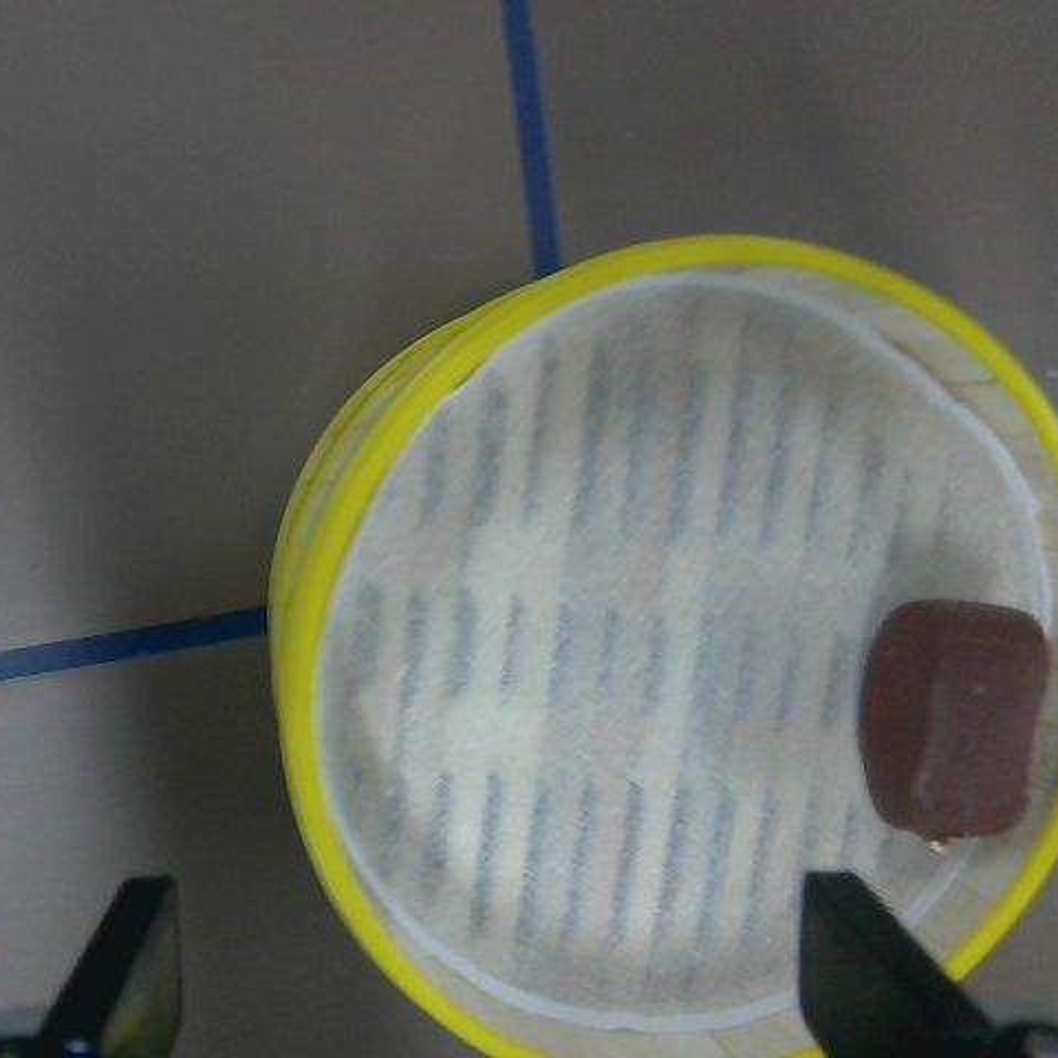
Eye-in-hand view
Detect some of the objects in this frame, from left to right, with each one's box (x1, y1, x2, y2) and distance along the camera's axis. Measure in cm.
1. white paper towel: [317, 271, 1047, 1032], 28.7 cm
2. dark red block: [860, 600, 1049, 840], 26.3 cm

